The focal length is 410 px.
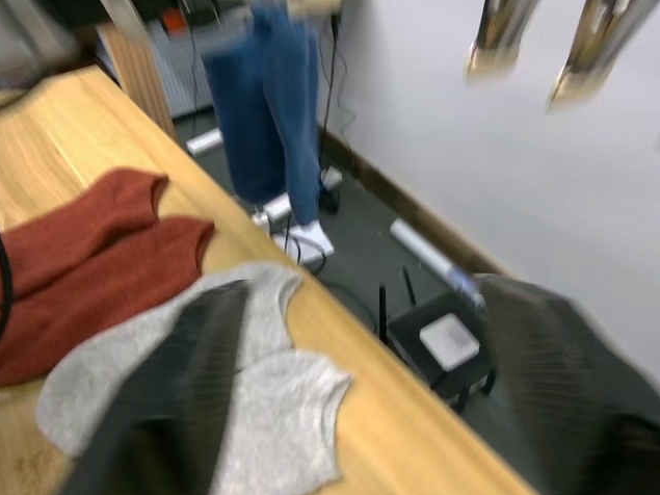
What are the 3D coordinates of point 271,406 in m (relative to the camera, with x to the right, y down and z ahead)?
(-0.037, 0.100, 0.255)

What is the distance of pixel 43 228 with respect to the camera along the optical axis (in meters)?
0.34

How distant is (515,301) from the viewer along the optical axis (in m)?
0.09

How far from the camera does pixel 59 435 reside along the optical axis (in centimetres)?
24.9

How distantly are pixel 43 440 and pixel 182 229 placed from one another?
0.567ft

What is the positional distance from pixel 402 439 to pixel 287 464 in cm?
7.2

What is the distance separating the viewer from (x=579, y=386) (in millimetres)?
64

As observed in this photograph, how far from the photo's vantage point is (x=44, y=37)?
0.568 ft

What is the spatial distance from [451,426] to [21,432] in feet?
0.89

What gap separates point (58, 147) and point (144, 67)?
15.0 cm

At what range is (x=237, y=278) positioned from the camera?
31.3 cm

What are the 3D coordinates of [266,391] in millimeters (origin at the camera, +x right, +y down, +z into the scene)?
(-41, 92, 260)

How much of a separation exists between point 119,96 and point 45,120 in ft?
0.29

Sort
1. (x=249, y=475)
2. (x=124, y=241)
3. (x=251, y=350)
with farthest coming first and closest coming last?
(x=124, y=241) → (x=251, y=350) → (x=249, y=475)

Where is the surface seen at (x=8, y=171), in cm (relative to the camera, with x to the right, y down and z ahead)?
(-32.4, -7.7, 40.3)

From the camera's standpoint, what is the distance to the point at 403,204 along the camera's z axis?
1.23 m

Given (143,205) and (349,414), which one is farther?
(143,205)

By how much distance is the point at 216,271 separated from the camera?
1.051ft

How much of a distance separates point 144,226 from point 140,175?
6.8 centimetres

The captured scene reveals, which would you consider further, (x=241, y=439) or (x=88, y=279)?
(x=88, y=279)

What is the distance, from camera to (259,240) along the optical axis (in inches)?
13.75

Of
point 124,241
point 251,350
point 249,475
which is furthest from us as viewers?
point 124,241

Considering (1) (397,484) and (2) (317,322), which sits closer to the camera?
(1) (397,484)
